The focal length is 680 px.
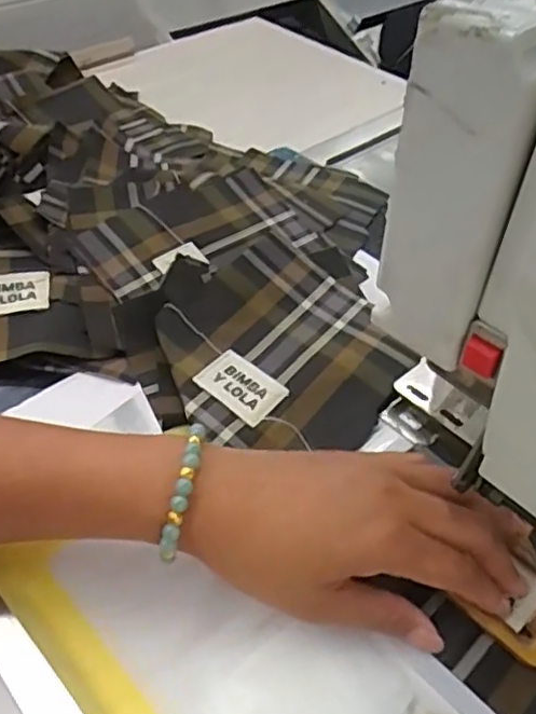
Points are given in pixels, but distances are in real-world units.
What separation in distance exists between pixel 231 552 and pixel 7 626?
11.9 centimetres

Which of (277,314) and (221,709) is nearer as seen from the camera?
(221,709)

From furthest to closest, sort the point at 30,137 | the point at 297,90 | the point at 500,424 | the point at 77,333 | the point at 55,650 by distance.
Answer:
1. the point at 297,90
2. the point at 30,137
3. the point at 77,333
4. the point at 55,650
5. the point at 500,424

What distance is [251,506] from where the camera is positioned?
11.65 inches

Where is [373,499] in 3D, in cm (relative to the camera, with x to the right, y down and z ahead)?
(4.7, 6.3, 30.0)

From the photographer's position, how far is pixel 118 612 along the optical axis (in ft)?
1.064

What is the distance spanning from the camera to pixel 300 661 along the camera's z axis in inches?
12.09

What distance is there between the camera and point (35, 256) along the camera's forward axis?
1.530 feet

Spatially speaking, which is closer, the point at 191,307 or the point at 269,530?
the point at 269,530

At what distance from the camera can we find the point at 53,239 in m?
0.480

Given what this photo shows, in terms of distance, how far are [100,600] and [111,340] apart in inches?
6.52

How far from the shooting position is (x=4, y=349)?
1.383 feet

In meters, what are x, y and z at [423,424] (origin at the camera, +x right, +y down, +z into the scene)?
(0.093, 0.041, 0.411)

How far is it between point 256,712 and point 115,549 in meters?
0.105

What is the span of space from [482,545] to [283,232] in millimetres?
301

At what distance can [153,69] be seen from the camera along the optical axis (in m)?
0.870

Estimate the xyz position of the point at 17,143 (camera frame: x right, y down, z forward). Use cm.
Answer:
(-19.6, -16.7, 53.1)

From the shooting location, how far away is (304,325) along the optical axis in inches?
17.68

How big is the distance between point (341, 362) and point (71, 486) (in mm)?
196

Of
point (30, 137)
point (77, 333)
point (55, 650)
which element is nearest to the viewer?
point (55, 650)

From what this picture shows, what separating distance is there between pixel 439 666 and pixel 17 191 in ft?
1.367

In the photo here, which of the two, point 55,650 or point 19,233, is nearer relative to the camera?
point 55,650

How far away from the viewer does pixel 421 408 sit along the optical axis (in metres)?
0.400
